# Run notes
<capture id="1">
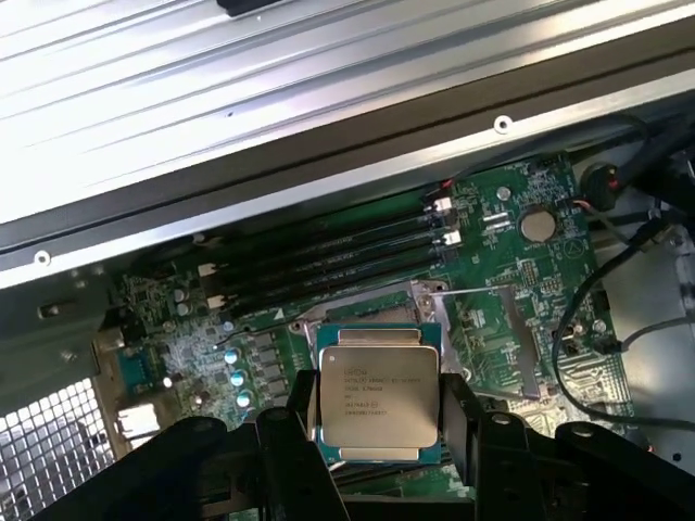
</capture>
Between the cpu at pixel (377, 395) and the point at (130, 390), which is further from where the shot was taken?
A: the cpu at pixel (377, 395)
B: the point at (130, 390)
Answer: B: the point at (130, 390)
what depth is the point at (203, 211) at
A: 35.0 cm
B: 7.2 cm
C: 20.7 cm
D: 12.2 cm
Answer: D: 12.2 cm
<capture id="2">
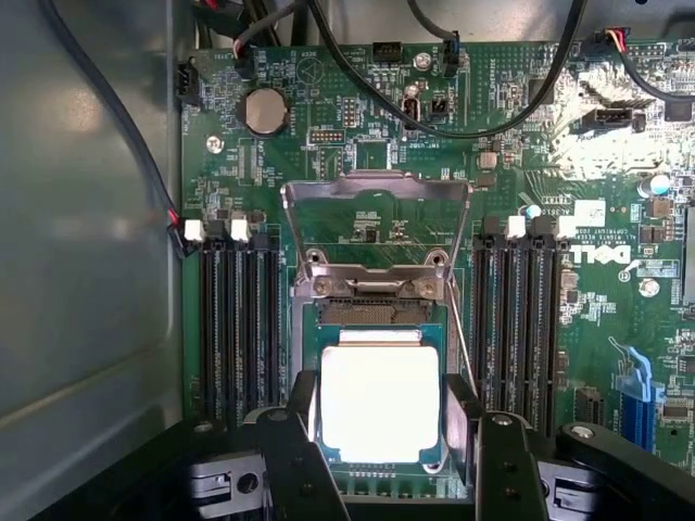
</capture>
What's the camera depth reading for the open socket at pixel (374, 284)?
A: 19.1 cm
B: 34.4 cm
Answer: A: 19.1 cm
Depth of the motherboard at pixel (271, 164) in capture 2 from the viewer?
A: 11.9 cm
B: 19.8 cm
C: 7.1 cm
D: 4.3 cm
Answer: B: 19.8 cm
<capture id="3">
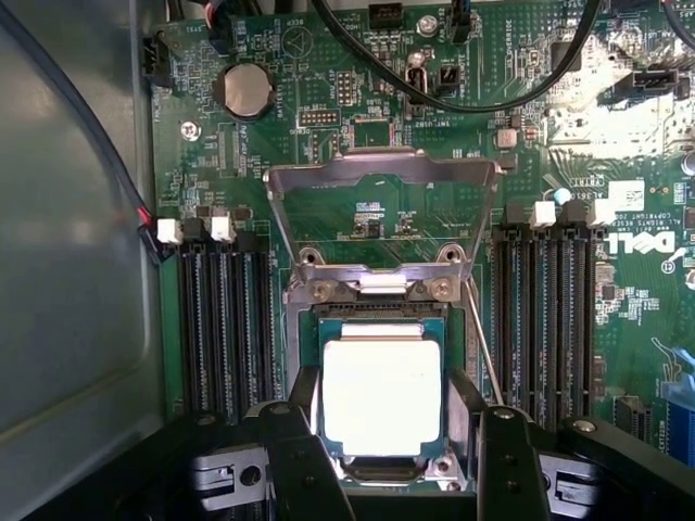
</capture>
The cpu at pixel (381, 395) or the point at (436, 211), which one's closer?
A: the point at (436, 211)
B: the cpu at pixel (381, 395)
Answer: B: the cpu at pixel (381, 395)
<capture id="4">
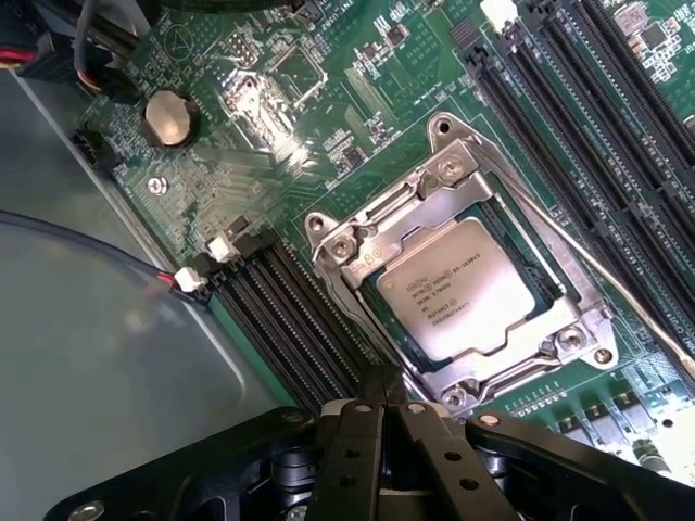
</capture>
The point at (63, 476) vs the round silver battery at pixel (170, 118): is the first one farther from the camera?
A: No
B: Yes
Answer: A: No
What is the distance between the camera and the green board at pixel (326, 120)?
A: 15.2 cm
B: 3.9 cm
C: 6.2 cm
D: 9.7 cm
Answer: A: 15.2 cm
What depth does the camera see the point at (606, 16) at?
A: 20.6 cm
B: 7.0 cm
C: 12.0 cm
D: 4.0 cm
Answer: C: 12.0 cm
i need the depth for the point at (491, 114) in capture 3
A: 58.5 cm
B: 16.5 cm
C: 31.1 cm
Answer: B: 16.5 cm
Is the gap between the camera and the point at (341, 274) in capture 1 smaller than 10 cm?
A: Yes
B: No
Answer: B: No
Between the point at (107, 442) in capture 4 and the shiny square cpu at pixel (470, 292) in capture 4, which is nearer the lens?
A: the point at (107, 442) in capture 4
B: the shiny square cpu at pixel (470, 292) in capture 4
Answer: A: the point at (107, 442) in capture 4
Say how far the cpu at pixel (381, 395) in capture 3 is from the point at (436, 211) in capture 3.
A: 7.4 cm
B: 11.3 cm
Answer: A: 7.4 cm
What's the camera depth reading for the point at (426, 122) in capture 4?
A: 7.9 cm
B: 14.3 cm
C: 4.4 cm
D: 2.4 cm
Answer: B: 14.3 cm
